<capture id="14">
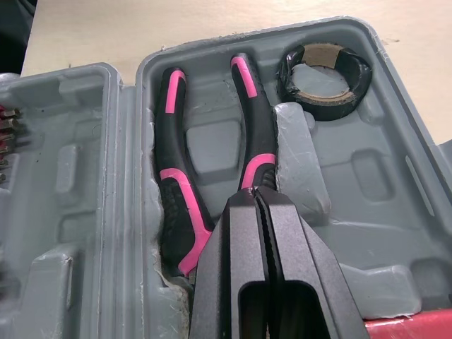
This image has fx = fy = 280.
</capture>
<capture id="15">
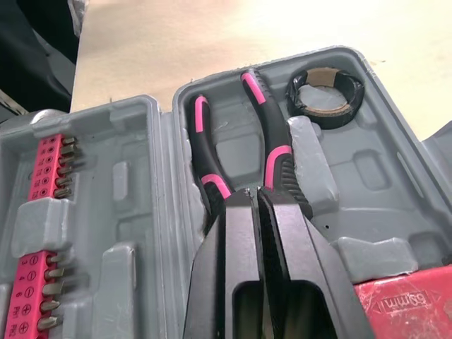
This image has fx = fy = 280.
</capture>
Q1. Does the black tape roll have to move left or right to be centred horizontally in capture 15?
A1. left

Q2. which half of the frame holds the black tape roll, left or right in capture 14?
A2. right

